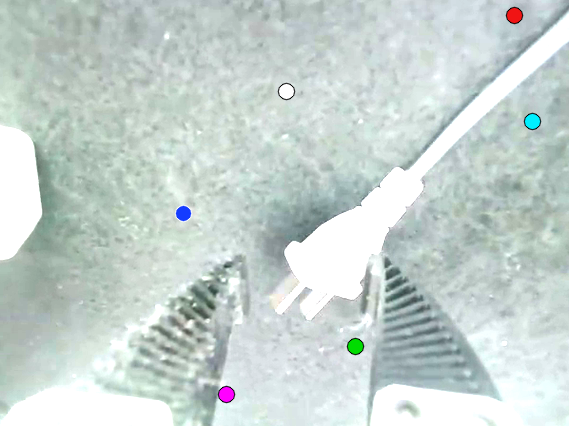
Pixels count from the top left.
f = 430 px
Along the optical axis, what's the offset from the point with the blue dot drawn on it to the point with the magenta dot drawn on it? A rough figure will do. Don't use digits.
four centimetres
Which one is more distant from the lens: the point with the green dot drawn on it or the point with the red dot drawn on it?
the point with the green dot drawn on it
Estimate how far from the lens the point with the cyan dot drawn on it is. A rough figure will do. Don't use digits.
ten centimetres
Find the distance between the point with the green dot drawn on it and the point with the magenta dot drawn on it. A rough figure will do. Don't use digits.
six centimetres
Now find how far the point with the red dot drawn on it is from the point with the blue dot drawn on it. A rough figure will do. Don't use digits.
nine centimetres
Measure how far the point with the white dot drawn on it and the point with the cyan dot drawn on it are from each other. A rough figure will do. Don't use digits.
six centimetres
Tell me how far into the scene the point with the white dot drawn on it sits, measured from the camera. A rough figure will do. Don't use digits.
ten centimetres
